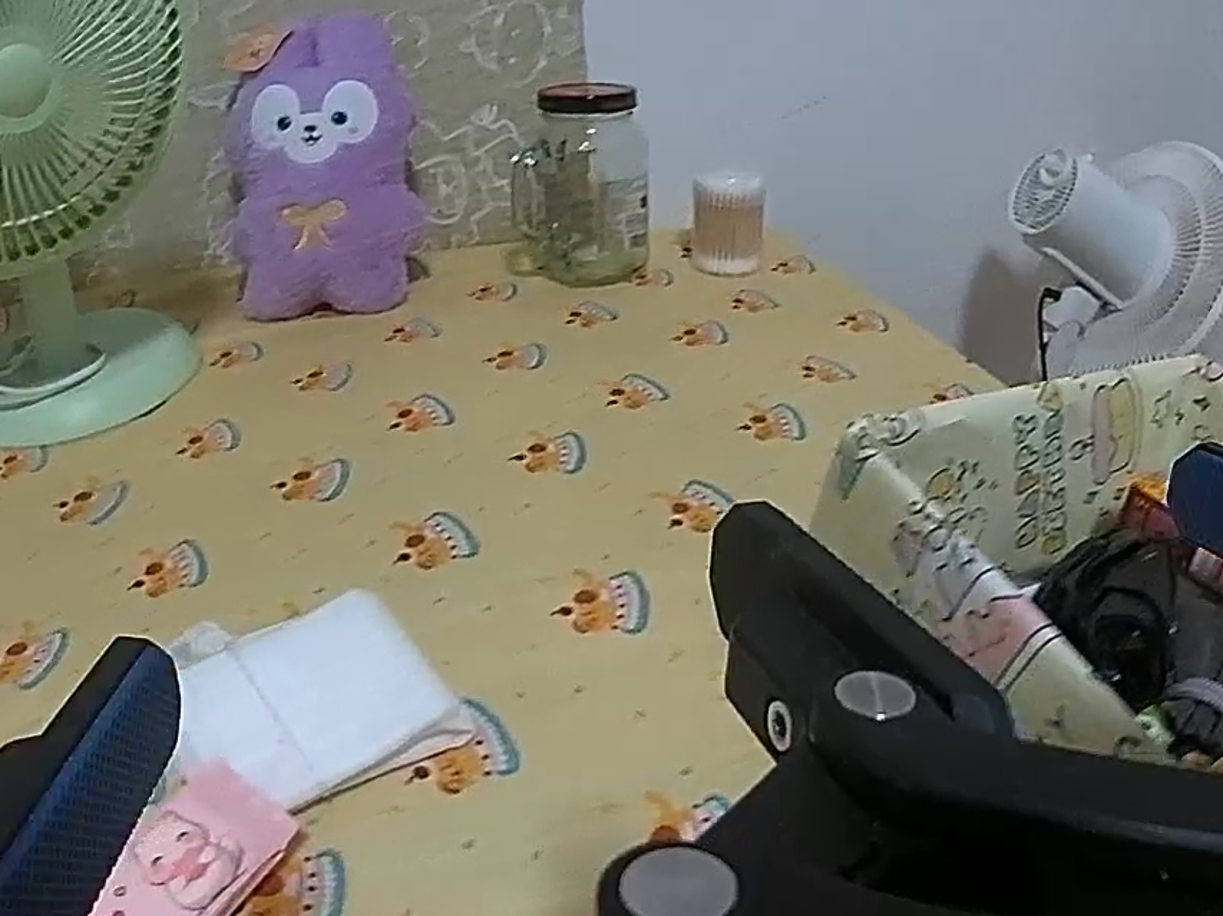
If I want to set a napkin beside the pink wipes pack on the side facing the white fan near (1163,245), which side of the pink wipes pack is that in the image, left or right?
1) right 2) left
1)
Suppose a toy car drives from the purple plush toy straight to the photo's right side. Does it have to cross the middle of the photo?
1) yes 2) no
1)
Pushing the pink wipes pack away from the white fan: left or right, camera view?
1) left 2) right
1)
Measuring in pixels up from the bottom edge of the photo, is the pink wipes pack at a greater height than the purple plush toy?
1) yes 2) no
2)
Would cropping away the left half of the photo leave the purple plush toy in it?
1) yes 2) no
2)
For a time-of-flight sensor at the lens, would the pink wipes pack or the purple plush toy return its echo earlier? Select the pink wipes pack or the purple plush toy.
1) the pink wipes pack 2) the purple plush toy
1)
